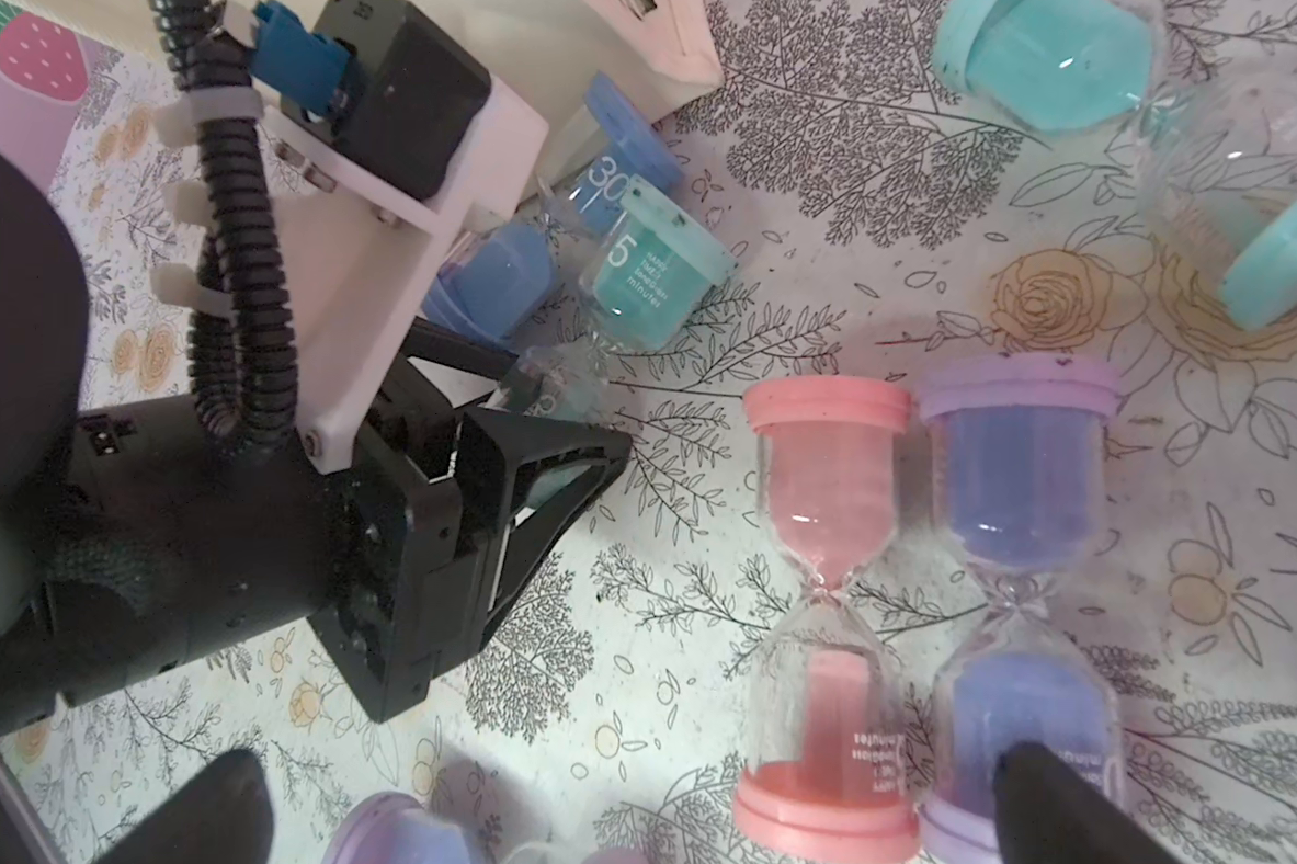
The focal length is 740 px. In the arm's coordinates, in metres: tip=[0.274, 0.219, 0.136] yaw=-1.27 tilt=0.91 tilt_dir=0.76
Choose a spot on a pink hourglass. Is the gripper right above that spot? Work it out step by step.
Pink hourglass: at (828, 600)
Going straight down, the gripper lands at: (833, 727)
Gap right in the image: about -0.001 m
Gap up in the image: about 0.027 m
Image right, in the arm's axes = (cos(yaw), sin(yaw)) = (cos(-1.27), sin(-1.27)) = (0.296, -0.955)
Image up, in the arm's axes = (-sin(yaw), cos(yaw)) = (0.955, 0.296)
Move = gap right * image right + gap up * image up = -0.001 * (0.296, -0.955) + 0.027 * (0.955, 0.296) = (0.025, 0.009) m
New position = tip + move = (0.274, 0.219) + (0.025, 0.009) = (0.299, 0.228) m
Length of the move = sqrt(0.025^2 + 0.009^2) = 0.027 m
Lined up (within 0.02 m)? 0.027 >= 0.02, so no
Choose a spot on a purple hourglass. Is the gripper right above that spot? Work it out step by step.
Purple hourglass: at (1014, 583)
Going straight down, the gripper lands at: (833, 727)
Gap right in the image: about 0.043 m
Gap up in the image: about 0.030 m
Image right, in the arm's axes = (cos(yaw), sin(yaw)) = (cos(-1.27), sin(-1.27)) = (0.296, -0.955)
Image up, in the arm's axes = (-sin(yaw), cos(yaw)) = (0.955, 0.296)
Move = gap right * image right + gap up * image up = 0.043 * (0.296, -0.955) + 0.030 * (0.955, 0.296) = (0.041, -0.032) m
New position = tip + move = (0.274, 0.219) + (0.041, -0.032) = (0.315, 0.187) m
Length of the move = sqrt(0.041^2 + (-0.032)^2) = 0.052 m
Lined up (within 0.02 m)? 0.052 >= 0.02, so no
